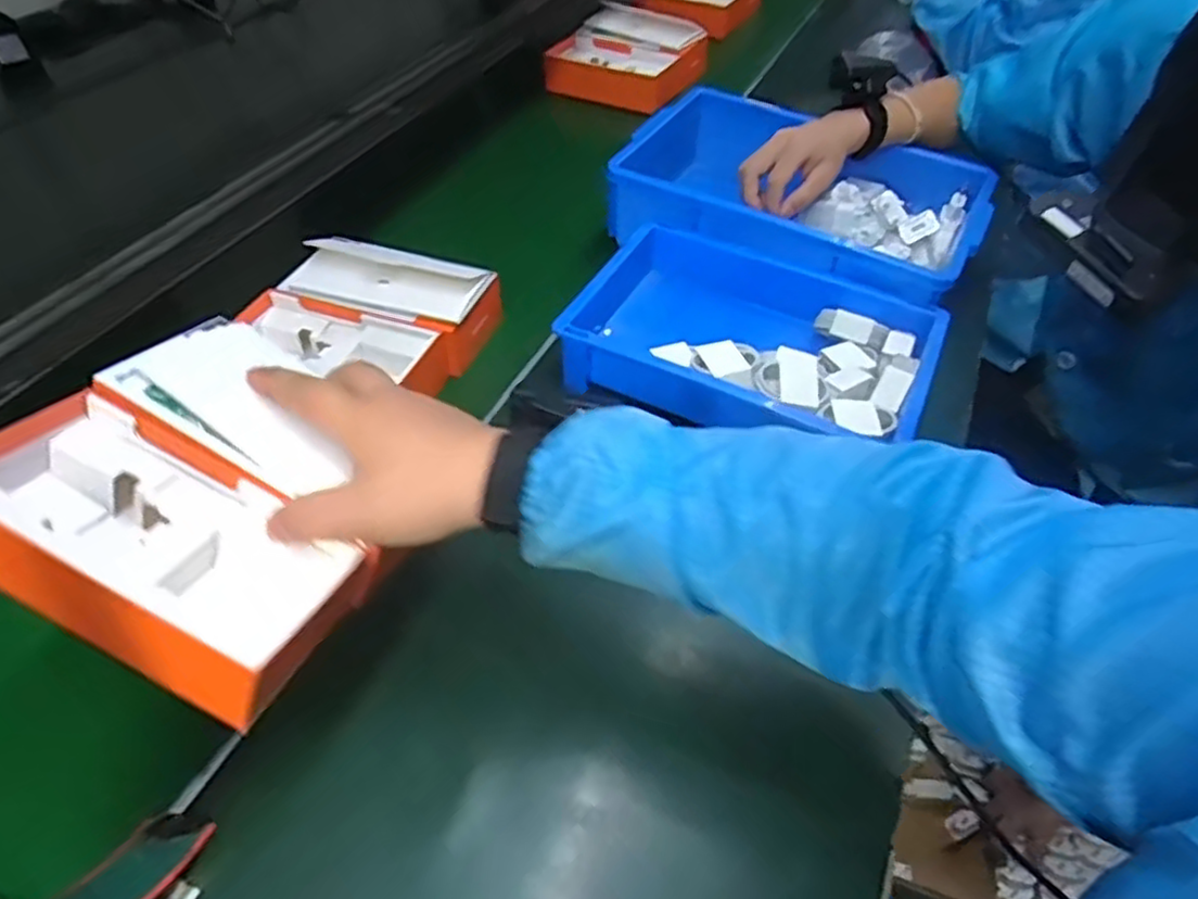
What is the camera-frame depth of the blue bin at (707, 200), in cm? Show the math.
Edge pixels: (611, 158), (986, 232)
Actual size across the line of sight ≈ 43.0 cm
Size in pixels = sqrt((986 - 611)^2 + (232 - 158)^2) = 382 px
Focal length ≈ 750 px
Depth = focal length * actual size / size in pixels = 750 * 43.0 / 382 = 84.4 cm
